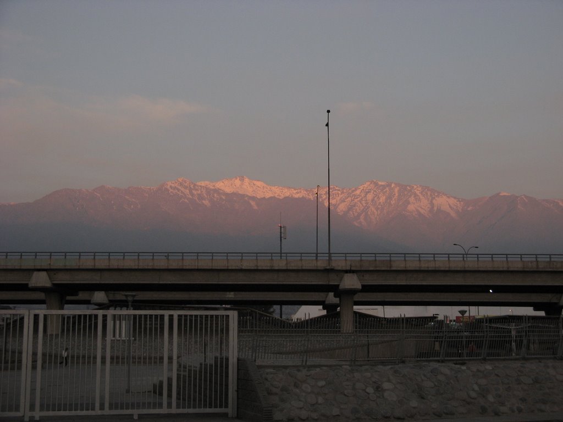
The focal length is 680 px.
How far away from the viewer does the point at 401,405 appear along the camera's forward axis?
19.5m

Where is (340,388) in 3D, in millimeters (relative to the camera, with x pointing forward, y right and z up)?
(19297, 1672, -5032)

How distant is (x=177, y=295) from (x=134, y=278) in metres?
13.8

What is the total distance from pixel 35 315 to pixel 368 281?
4563 cm

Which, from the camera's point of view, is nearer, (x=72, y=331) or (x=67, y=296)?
(x=72, y=331)

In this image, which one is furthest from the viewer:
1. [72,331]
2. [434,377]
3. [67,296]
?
[67,296]

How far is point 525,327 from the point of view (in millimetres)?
23969

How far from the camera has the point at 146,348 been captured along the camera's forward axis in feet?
58.8

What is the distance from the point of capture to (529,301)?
230 feet

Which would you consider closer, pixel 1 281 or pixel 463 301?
pixel 1 281

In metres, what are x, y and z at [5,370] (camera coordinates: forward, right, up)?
(16.91, -6.85, -3.95)

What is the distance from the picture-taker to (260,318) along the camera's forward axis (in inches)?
832

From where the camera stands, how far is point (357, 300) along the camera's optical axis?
74688 millimetres

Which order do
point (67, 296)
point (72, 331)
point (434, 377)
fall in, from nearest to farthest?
point (72, 331) < point (434, 377) < point (67, 296)

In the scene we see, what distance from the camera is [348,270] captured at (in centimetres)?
6012

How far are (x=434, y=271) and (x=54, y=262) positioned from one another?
3343 cm

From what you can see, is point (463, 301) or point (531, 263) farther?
point (463, 301)

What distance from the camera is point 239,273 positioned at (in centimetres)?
6022

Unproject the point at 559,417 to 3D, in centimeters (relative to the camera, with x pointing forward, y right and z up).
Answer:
(1958, 798, -593)

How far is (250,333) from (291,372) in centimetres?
204

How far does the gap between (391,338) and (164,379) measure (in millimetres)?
8184

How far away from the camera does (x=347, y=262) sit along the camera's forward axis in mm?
60188

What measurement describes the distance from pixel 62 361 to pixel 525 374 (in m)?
14.2
